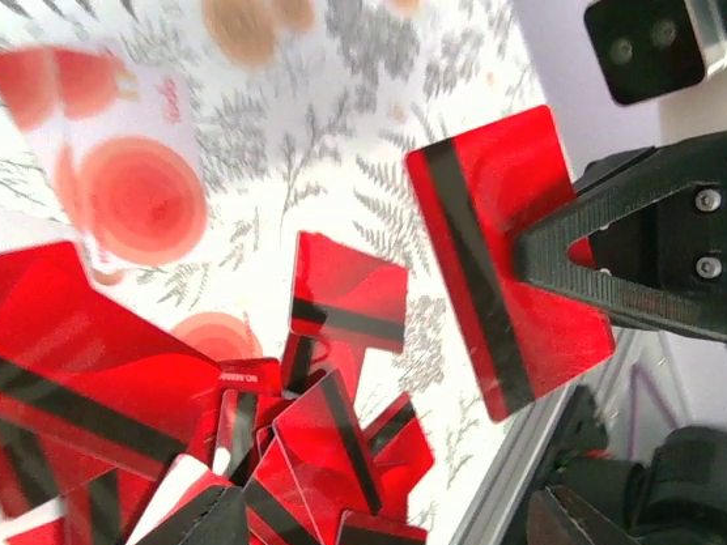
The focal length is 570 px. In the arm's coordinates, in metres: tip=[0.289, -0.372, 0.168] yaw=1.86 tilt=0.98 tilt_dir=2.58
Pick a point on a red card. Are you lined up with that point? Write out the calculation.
Red card: at (490, 177)
Where the gripper would land if lowered vertically: (67, 454)
Offset right in the picture: about 0.068 m
Offset up in the picture: about 0.083 m
Picture right, in the arm's axes = (cos(yaw), sin(yaw)) = (cos(1.86), sin(1.86)) = (-0.285, 0.958)
Picture up, in the arm's axes = (-sin(yaw), cos(yaw)) = (-0.958, -0.285)
Move = offset right * picture right + offset up * picture up = 0.068 * (-0.285, 0.958) + 0.083 * (-0.958, -0.285) = (-0.099, 0.041) m
Goal = tip + move = (0.289, -0.372) + (-0.099, 0.041) = (0.190, -0.331) m
Distance to move = sqrt((-0.099)^2 + 0.041^2) = 0.107 m
Lined up (within 0.02 m)? 0.107 >= 0.02, so no
